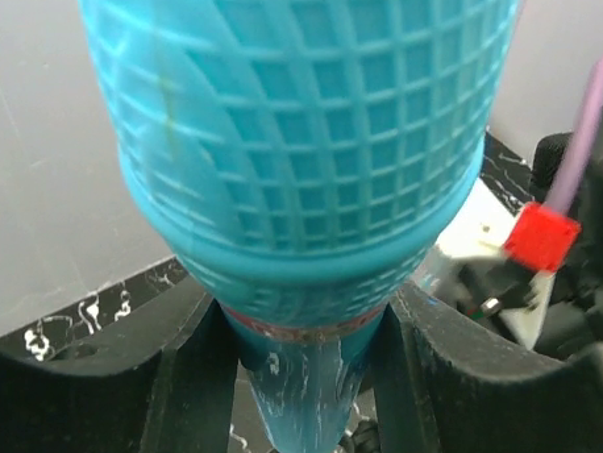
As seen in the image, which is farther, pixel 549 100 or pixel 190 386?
pixel 549 100

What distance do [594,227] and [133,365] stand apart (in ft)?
0.721

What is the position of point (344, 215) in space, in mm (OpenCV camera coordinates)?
(5, -1, 60)

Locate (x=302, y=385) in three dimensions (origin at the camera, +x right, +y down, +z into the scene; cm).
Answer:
(0.0, 3.5, 11.6)

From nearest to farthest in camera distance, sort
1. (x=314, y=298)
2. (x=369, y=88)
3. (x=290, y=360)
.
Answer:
1. (x=369, y=88)
2. (x=314, y=298)
3. (x=290, y=360)

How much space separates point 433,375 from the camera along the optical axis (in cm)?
6.9

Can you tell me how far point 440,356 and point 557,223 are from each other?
0.136m

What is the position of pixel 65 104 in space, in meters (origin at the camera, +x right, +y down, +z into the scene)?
(-0.244, -0.126, 0.528)

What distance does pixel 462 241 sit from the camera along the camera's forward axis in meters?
0.192

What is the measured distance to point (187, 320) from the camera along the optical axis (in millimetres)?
91

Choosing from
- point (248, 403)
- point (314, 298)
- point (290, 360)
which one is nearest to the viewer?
point (314, 298)

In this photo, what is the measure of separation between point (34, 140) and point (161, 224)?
54.2 cm

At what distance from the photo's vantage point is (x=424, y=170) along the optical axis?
0.060 metres

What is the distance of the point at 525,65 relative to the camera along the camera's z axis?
0.886 m

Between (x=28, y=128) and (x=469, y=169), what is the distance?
552 mm

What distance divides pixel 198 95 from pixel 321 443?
0.411 feet

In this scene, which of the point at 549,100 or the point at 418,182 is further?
the point at 549,100

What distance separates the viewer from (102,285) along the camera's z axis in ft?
2.392

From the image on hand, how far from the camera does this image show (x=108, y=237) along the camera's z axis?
0.681m

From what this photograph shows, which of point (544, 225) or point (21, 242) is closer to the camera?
point (544, 225)

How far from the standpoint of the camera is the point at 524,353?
2.98 inches

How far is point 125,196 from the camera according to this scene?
0.654 m
